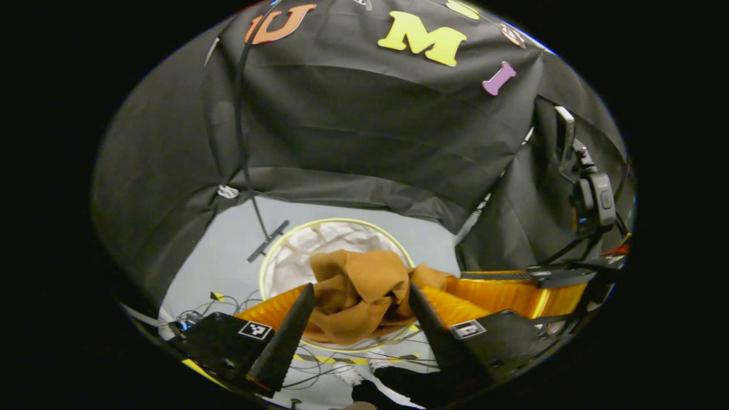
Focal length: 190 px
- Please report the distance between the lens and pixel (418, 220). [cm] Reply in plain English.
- The camera is separated from pixel (418, 220) by 122.9 centimetres.
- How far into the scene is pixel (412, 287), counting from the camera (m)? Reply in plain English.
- From where the picture was taken, pixel (412, 287) is about 0.136 metres away.
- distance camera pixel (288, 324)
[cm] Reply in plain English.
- Seen from the camera, pixel (288, 324) lies at a depth of 8.1 centimetres.
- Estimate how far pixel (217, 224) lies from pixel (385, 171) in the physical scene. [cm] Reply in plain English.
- The Euclidean distance from pixel (385, 171) to pixel (217, 224) measures 99.7 centimetres.
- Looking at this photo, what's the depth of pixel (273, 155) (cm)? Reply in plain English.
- Along the camera's viewing axis, pixel (273, 155) is 79.3 centimetres out.
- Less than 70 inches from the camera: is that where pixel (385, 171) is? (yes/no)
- Yes
